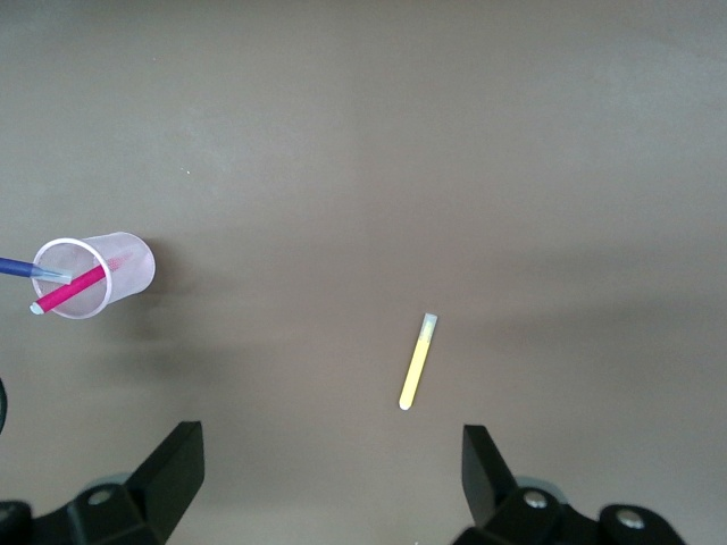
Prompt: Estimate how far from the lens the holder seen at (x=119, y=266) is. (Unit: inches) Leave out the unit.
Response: 19.3

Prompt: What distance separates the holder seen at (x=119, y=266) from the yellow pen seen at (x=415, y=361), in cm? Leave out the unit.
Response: 37.0

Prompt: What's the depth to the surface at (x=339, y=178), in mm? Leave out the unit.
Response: 532

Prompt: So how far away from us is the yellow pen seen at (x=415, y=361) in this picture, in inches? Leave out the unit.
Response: 22.4

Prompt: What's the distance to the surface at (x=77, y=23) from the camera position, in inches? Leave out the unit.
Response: 20.3

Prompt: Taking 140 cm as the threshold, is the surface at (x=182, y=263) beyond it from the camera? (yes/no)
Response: No

